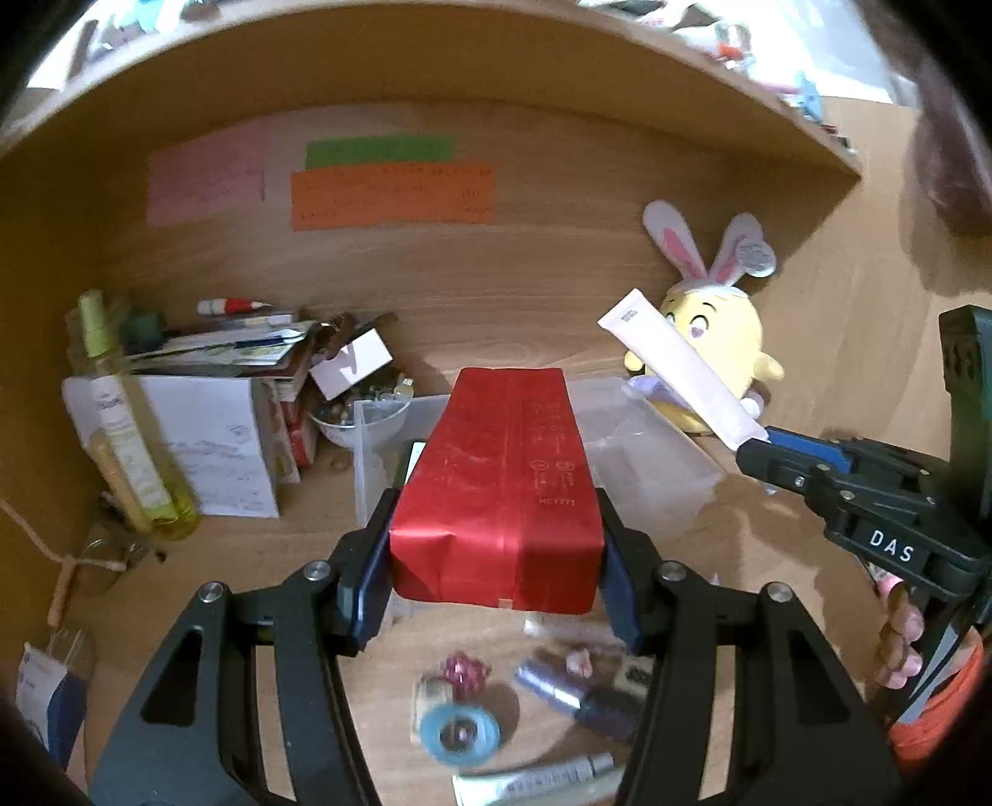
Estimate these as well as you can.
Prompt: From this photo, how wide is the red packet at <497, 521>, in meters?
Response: approximately 0.053 meters

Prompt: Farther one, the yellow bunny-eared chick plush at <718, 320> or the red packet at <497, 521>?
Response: the yellow bunny-eared chick plush

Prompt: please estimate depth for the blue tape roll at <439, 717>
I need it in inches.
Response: approximately 5.6 inches

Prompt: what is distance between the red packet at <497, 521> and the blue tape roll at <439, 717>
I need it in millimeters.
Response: approximately 143 millimeters

